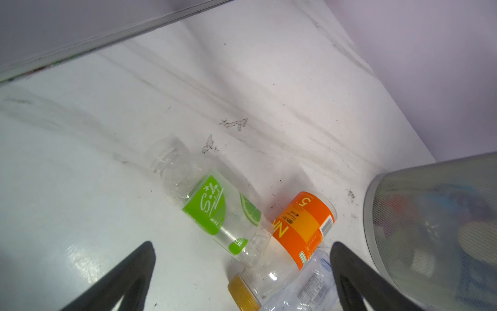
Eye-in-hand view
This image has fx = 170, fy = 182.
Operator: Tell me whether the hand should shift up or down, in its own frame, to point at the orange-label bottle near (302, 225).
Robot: down
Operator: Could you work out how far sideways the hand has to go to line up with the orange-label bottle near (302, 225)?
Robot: right: 2.8 in
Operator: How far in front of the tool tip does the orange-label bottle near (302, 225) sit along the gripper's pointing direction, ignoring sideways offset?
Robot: 3.5 in
